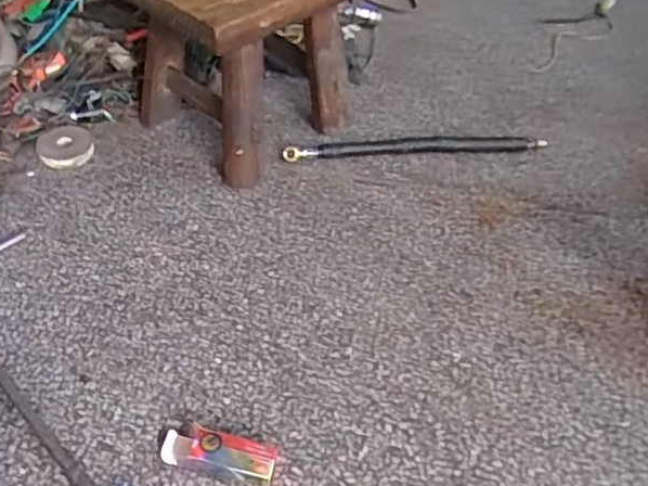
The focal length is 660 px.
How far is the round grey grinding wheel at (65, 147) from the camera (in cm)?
76.1
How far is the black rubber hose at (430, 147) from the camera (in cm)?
77.3
